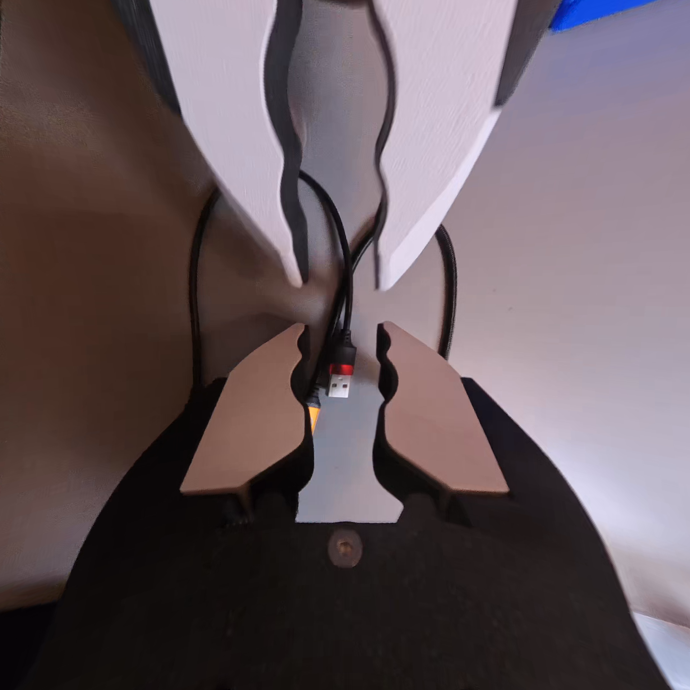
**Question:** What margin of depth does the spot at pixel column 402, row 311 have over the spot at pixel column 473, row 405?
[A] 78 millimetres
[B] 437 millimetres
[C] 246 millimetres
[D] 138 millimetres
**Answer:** [A] 78 millimetres

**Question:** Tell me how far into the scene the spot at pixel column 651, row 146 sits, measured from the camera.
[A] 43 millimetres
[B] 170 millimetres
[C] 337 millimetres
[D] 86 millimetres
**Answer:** [B] 170 millimetres

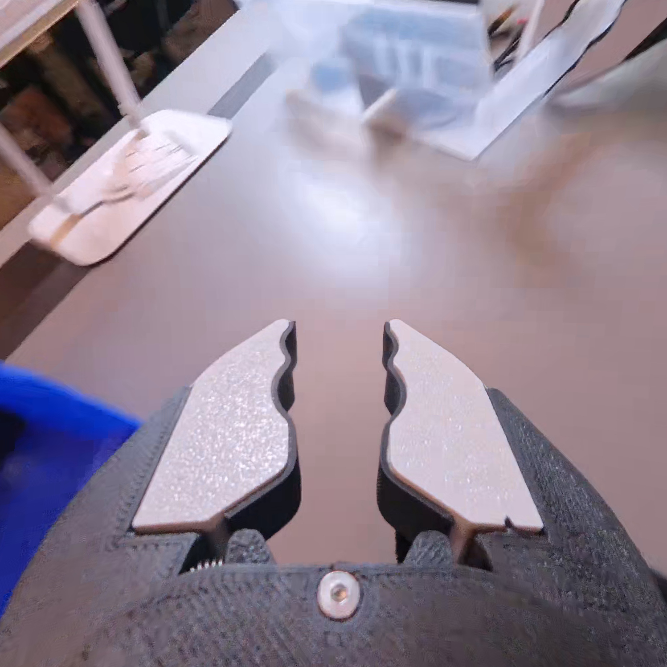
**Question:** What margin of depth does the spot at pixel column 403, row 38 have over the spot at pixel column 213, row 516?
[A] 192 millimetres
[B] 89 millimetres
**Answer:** [A] 192 millimetres

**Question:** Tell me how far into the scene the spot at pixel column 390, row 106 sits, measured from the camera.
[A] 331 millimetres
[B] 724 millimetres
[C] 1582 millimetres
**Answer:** [A] 331 millimetres

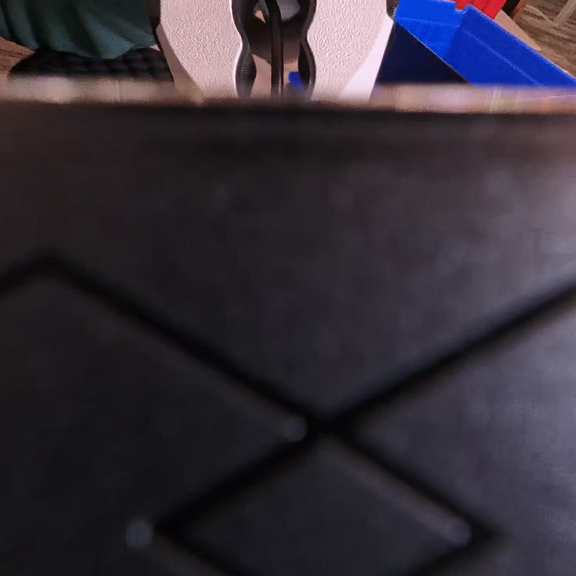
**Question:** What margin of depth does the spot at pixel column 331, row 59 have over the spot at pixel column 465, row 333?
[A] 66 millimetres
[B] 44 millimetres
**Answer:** [A] 66 millimetres

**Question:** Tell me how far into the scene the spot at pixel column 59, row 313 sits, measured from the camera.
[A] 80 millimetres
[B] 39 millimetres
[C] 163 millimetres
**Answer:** [B] 39 millimetres

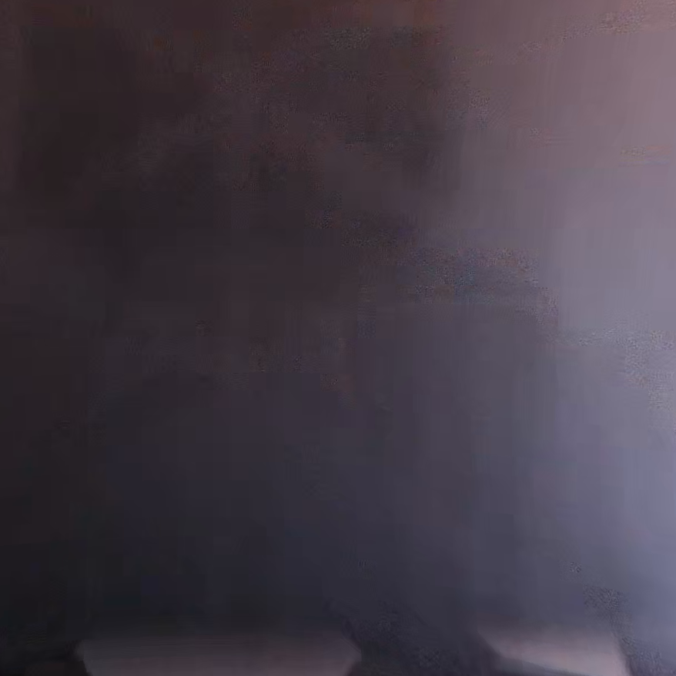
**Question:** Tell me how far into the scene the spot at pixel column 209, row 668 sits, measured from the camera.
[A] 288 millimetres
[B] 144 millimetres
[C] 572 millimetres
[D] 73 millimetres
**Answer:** [D] 73 millimetres

